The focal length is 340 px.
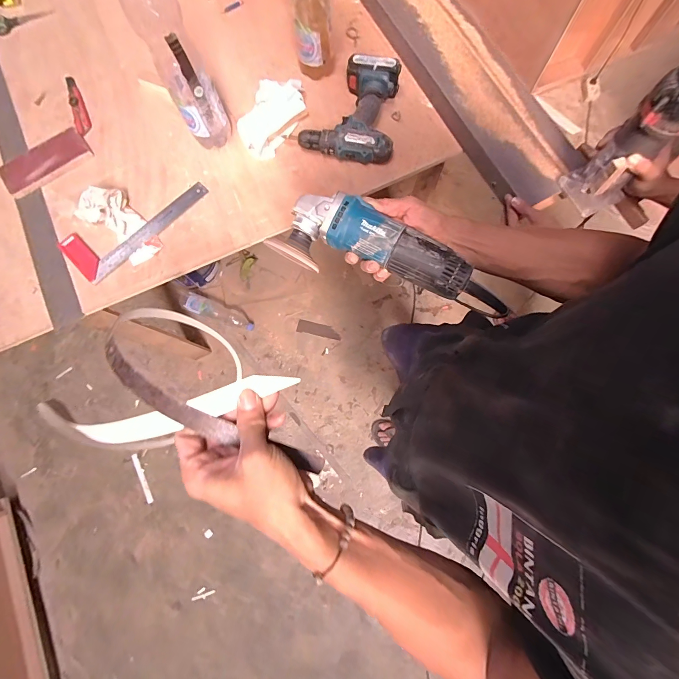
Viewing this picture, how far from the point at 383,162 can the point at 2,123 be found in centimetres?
91.6

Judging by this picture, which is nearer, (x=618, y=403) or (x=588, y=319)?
(x=618, y=403)

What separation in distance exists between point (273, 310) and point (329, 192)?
884 mm

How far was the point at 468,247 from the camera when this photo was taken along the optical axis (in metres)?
0.453

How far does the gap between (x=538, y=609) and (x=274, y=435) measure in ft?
4.225

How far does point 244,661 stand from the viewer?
4.070 ft

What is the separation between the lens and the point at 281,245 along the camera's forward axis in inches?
17.01

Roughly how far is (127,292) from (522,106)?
0.874 m

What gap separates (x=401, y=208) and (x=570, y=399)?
30.9cm

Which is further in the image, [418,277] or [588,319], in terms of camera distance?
[418,277]

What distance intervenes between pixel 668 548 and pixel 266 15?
1201mm

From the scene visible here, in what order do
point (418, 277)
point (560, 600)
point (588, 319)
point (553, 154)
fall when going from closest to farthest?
point (560, 600)
point (588, 319)
point (418, 277)
point (553, 154)

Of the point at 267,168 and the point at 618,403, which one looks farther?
the point at 267,168

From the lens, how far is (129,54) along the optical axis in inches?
32.97

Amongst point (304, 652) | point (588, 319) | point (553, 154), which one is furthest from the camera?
point (304, 652)

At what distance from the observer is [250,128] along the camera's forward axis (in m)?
0.750

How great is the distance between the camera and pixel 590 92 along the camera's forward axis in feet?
5.827

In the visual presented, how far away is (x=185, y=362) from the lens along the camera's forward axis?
149.6 centimetres

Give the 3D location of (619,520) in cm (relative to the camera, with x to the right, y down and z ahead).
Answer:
(14.4, 9.3, 17.2)

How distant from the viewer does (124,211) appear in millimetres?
712

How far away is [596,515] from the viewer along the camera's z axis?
0.602 ft

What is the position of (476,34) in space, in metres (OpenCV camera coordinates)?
(0.295, -0.657, 0.723)

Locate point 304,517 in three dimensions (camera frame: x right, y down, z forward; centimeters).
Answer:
(-2.9, 14.5, 27.4)
